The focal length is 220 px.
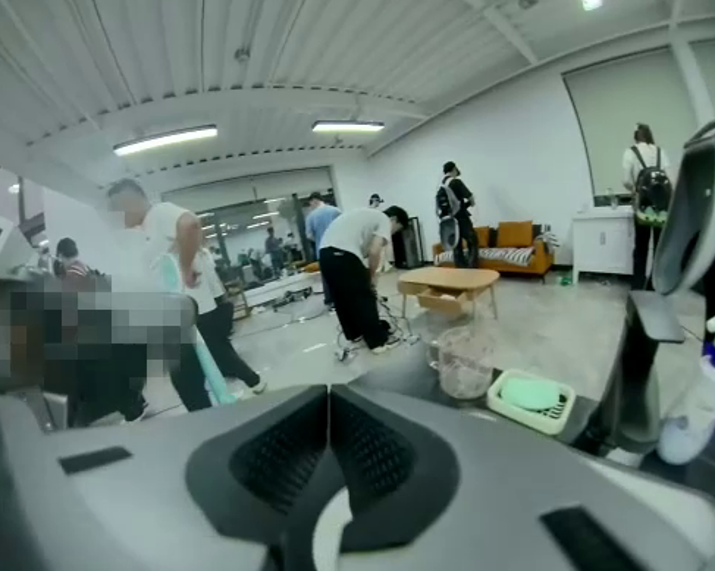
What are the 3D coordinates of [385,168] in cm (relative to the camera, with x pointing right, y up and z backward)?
(66.0, 257.9, -454.6)

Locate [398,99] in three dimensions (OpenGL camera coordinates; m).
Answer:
(0.703, 2.820, -2.766)

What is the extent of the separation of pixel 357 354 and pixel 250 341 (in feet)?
4.747

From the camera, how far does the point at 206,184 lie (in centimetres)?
325.8

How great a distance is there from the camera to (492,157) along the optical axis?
285.6 centimetres

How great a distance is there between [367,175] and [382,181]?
15.61 inches

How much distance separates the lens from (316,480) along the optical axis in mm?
235

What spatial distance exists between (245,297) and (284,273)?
0.891m

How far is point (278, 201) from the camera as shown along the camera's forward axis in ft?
13.483

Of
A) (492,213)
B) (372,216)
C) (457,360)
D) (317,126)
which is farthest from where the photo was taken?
(492,213)

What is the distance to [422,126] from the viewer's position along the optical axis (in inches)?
137.99

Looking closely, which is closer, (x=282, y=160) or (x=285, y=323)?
(x=285, y=323)

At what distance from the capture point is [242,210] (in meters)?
3.776

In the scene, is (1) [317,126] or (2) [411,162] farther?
(2) [411,162]

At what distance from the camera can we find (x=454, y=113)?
296.8 cm

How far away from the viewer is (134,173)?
227.8 centimetres

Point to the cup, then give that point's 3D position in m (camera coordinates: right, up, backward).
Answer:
(461, 364), at (0.158, -0.119, -0.316)

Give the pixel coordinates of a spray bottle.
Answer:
[699, 388]

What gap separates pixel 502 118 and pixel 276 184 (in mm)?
4091
